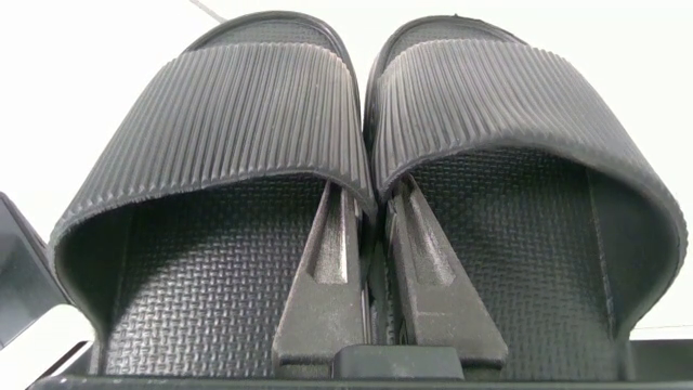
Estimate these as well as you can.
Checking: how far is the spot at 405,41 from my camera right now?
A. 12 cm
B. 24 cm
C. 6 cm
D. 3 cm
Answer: A. 12 cm
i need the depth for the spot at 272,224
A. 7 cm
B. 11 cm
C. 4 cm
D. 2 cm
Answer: B. 11 cm
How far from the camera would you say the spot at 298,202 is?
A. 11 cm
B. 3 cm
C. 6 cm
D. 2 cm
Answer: A. 11 cm
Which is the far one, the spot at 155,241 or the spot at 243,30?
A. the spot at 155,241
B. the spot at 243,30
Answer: B. the spot at 243,30
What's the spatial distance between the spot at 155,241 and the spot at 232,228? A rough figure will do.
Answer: 2 cm.
